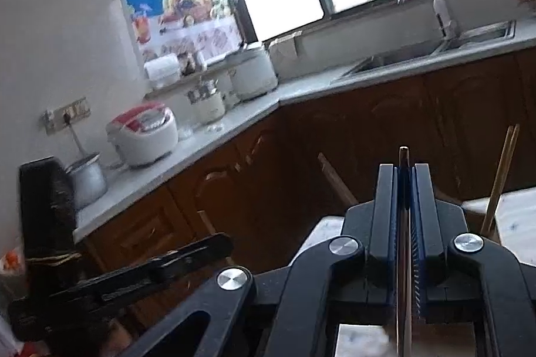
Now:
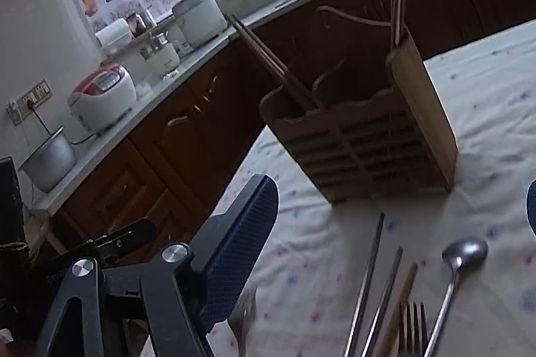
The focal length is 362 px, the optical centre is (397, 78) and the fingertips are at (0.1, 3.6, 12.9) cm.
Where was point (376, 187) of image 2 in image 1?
[436, 335]
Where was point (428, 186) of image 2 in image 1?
[485, 341]
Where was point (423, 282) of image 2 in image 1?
out of view
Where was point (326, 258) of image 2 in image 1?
out of view
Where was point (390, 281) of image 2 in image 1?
out of view
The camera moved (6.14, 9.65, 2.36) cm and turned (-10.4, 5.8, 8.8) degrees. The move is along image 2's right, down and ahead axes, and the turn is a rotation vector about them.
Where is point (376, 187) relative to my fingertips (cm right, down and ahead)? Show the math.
Match in image 1: (436, 335)
Lens distortion: too large to triangulate
Estimated depth ≈ 31.6 cm
Right of the camera ≈ -1.9 cm
Down from the camera ≈ 9.8 cm
Offset = (right, down, depth) - fingertips = (-1.9, 9.8, 31.6) - (0.1, 3.6, 12.9) = (-2.0, 6.2, 18.7) cm
Between the fingers? no
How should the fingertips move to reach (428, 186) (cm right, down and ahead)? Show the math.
Match in image 1: (485, 341)
Lens distortion: too large to triangulate
Estimated depth ≈ 30.0 cm
Right of the camera ≈ 2.7 cm
Down from the camera ≈ 9.2 cm
Offset = (right, down, depth) - fingertips = (2.7, 9.2, 30.0) - (0.1, 3.6, 12.9) = (2.6, 5.6, 17.1) cm
Between the fingers? no
